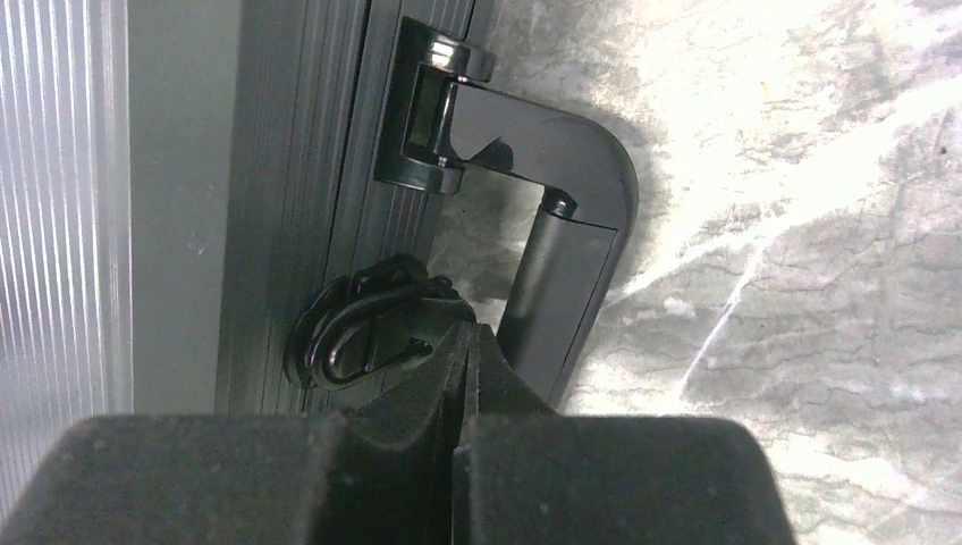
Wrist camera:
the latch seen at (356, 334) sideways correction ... 0.028 meters to the left
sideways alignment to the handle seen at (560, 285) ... 0.025 meters to the right
